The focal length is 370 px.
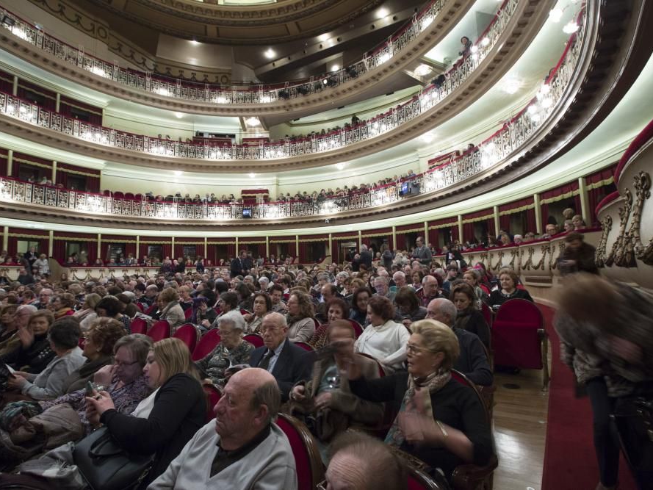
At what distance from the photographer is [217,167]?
1817cm

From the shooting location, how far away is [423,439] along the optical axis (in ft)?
4.52

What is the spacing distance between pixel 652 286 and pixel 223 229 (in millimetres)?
17544

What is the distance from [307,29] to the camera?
67.2 feet

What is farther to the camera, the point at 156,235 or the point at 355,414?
the point at 156,235

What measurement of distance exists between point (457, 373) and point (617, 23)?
5132 millimetres

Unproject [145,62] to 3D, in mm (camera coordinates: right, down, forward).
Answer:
(-9773, -9795, 19375)

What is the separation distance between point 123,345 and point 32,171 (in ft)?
55.8

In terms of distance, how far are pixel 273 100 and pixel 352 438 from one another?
20239 millimetres

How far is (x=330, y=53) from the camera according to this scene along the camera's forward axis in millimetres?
20280

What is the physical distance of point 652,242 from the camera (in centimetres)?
246

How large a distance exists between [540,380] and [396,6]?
18845 mm

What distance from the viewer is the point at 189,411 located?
1.78m

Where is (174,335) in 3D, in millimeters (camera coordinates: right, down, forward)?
(-1649, 979, 3908)

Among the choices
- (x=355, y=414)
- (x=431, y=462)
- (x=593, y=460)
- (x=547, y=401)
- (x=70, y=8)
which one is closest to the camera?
(x=431, y=462)

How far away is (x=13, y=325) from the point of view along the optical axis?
3.88 meters

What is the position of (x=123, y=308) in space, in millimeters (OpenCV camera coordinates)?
(-2473, 779, 4381)

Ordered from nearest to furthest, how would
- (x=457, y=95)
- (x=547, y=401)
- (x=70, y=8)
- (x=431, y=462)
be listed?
(x=431, y=462) < (x=547, y=401) < (x=457, y=95) < (x=70, y=8)

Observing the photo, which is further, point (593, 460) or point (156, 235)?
point (156, 235)

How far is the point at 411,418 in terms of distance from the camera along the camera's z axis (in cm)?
144

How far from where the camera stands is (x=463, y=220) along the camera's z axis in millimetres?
14193

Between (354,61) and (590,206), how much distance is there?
1427 centimetres

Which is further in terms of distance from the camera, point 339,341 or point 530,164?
point 530,164
